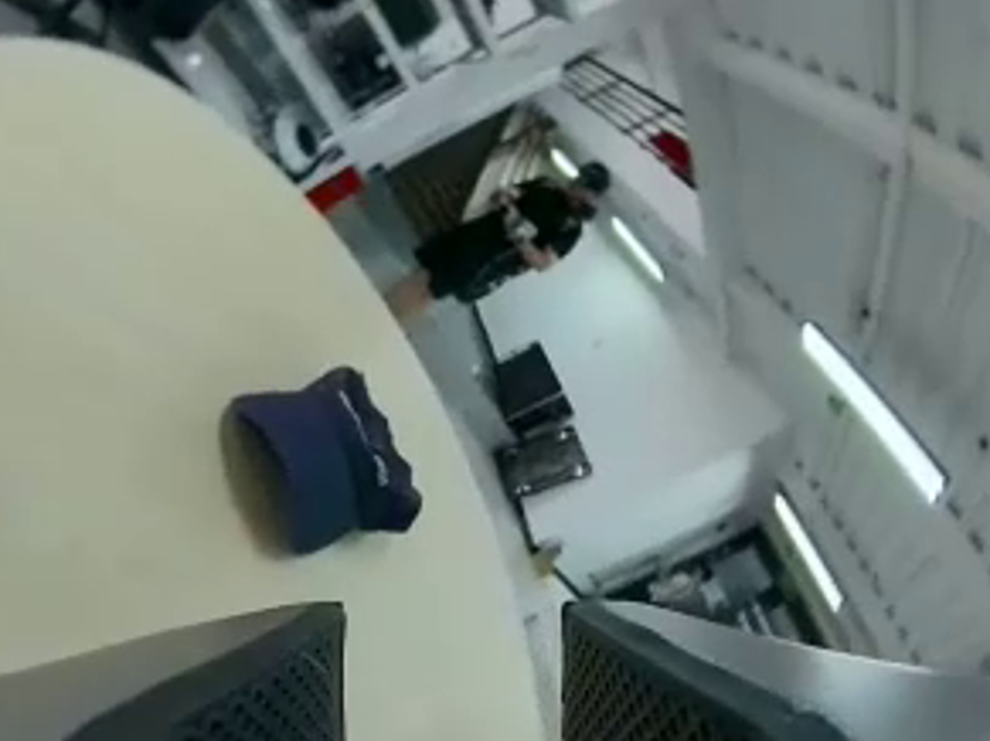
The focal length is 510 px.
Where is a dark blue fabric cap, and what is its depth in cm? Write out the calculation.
Location: (341, 470)
Edges: (302, 390), (358, 529)
Apparent size = √((358 - 302)² + (529 - 390)²) = 150 px
True size ≈ 12.3 cm
Depth = focal length · true size / apparent size = 510 · 12.3 / 150 = 41.8 cm
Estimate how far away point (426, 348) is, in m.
4.35
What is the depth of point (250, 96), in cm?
255.5
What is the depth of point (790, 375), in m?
3.96
